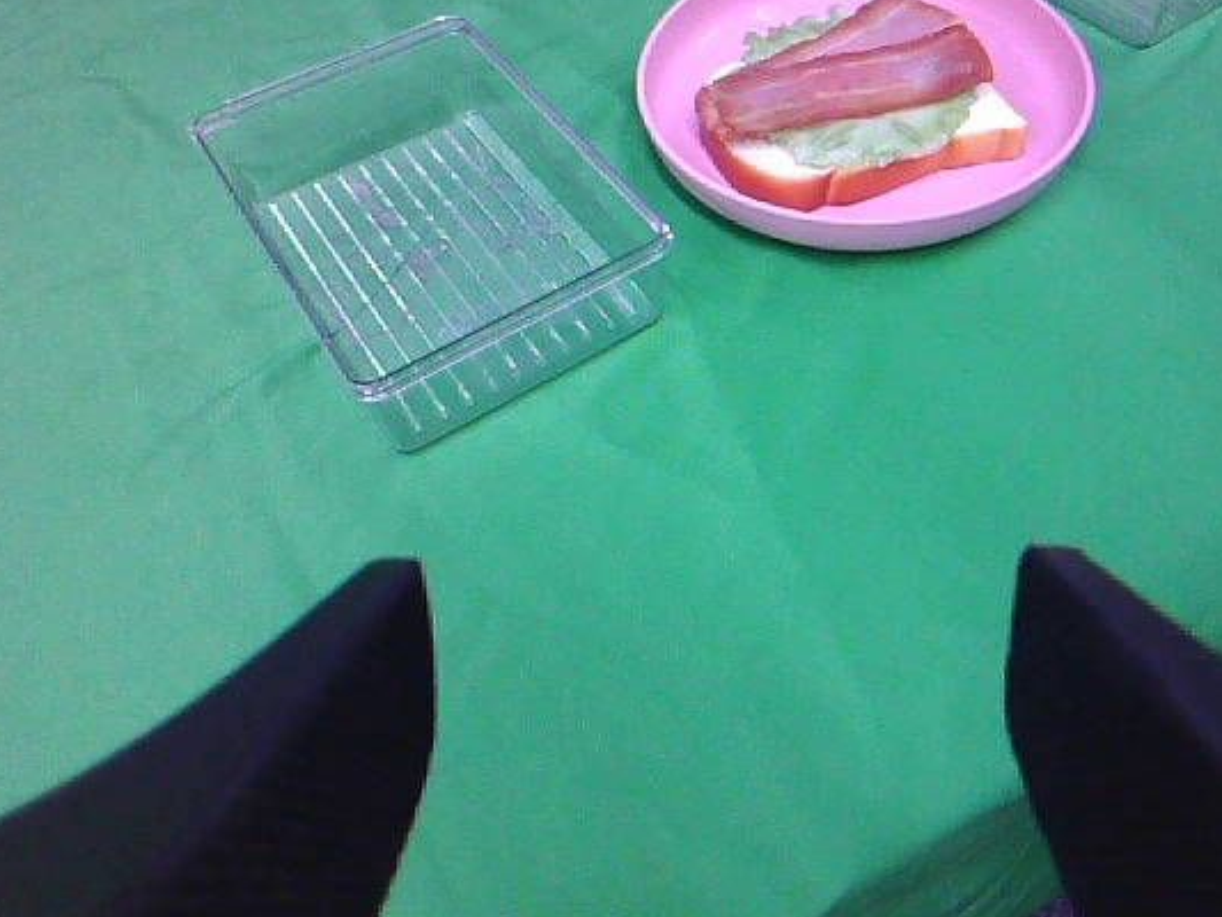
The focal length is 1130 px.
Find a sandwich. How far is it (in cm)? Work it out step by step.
Location: (840, 108)
Edges: (705, 144), (992, 62)
Apparent size = sqrt((992 - 705)^2 + (144 - 62)^2) = 298 px
Physical size: about 13.8 cm
Distance from the camera = focal length * physical size / apparent size = 1130 * 13.8 / 298 = 52.3 cm
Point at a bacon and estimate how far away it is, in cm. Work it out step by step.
Location: (757, 99)
Edges: (700, 112), (986, 55)
Apparent size = sqrt((986 - 700)^2 + (112 - 55)^2) = 292 px
Physical size: about 13.5 cm
Distance from the camera = focal length * physical size / apparent size = 1130 * 13.5 / 292 = 52.2 cm
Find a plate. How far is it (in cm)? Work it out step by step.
Location: (1044, 65)
Edges: (638, 96), (1094, 96)
Apparent size = 1094 - 638 = 456 px
Physical size: about 20.7 cm
Distance from the camera = focal length * physical size / apparent size = 1130 * 20.7 / 456 = 51.3 cm
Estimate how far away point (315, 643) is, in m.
0.10
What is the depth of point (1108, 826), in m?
0.10
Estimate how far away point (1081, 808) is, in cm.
10.2
